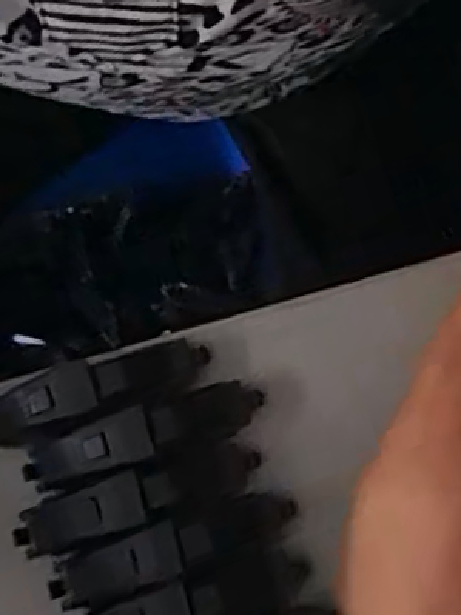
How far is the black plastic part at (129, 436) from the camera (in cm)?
29.8
